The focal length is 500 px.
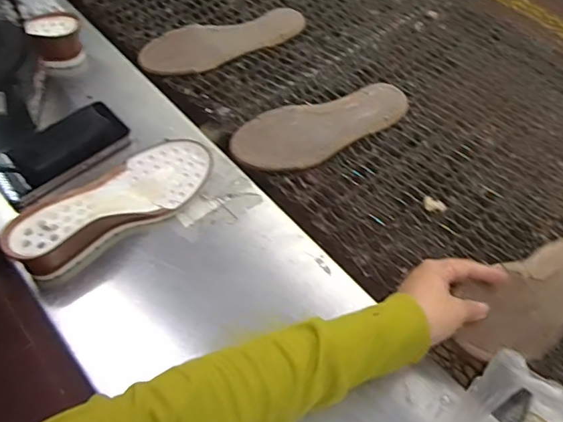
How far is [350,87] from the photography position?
74.3cm

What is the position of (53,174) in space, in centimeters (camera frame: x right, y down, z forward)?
(-26.3, -4.2, 56.6)

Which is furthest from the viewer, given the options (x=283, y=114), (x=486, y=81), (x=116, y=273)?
(x=486, y=81)

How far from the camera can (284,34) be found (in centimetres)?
77.8

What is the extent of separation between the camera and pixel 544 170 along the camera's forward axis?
69.4 centimetres

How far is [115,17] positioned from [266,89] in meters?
0.30

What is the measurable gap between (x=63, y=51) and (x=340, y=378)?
54.8 cm

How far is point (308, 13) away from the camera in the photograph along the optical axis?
0.82m

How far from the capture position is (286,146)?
637 millimetres

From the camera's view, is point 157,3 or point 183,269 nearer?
point 183,269

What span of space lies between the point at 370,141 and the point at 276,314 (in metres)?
0.29

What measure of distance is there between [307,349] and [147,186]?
285 mm

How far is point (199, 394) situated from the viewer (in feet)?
1.10

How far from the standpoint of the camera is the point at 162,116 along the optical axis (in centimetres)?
62.7

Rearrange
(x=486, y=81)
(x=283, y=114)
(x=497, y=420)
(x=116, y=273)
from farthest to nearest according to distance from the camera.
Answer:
(x=486, y=81) → (x=283, y=114) → (x=116, y=273) → (x=497, y=420)

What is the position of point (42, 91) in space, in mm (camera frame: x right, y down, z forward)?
(-315, -158, 639)

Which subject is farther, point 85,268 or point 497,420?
point 85,268

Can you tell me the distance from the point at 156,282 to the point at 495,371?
0.32m

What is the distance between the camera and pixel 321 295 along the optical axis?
0.52 metres

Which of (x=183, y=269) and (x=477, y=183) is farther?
(x=477, y=183)

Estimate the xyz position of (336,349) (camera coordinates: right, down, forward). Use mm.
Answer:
(41, 104, 388)

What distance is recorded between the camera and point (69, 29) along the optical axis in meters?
0.65

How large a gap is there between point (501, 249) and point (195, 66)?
0.47 meters
